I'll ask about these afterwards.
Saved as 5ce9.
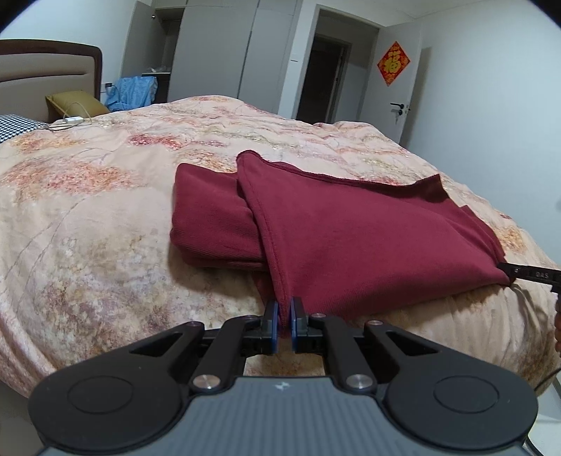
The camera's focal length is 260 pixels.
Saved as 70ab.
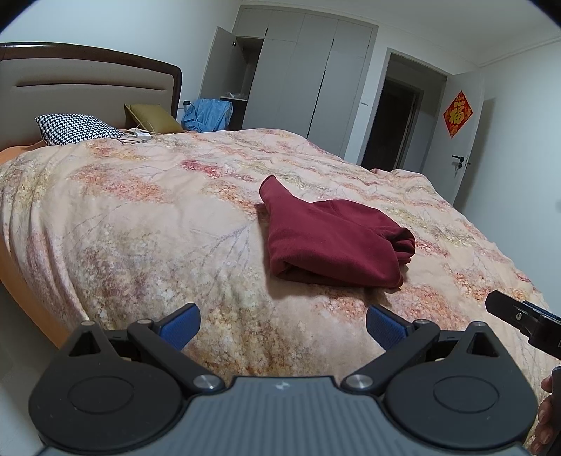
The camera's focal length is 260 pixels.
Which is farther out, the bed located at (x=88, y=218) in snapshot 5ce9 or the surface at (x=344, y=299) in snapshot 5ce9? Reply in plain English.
Comparing the surface at (x=344, y=299) in snapshot 5ce9 and the bed located at (x=88, y=218) in snapshot 5ce9, the more distant object is the bed located at (x=88, y=218) in snapshot 5ce9.
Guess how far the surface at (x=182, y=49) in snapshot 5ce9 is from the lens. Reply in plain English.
The surface at (x=182, y=49) in snapshot 5ce9 has a depth from the camera of 85.0 inches.
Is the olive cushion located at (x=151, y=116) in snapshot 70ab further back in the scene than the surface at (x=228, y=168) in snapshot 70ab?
Yes.
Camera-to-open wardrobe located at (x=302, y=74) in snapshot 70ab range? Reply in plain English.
The distance between the lens and the open wardrobe located at (x=302, y=74) in snapshot 70ab is 103.1 inches.
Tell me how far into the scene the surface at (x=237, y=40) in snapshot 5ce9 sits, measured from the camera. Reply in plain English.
The surface at (x=237, y=40) in snapshot 5ce9 lies at roughly 86.8 inches from the camera.
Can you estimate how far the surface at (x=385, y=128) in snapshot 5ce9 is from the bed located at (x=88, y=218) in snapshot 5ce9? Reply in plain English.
As the crow flies, the bed located at (x=88, y=218) in snapshot 5ce9 to the surface at (x=385, y=128) in snapshot 5ce9 is 110.7 inches.
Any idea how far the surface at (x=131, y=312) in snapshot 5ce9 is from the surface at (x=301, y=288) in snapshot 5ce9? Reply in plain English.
Between the surface at (x=131, y=312) in snapshot 5ce9 and the surface at (x=301, y=288) in snapshot 5ce9, the distance is 5.0 inches.
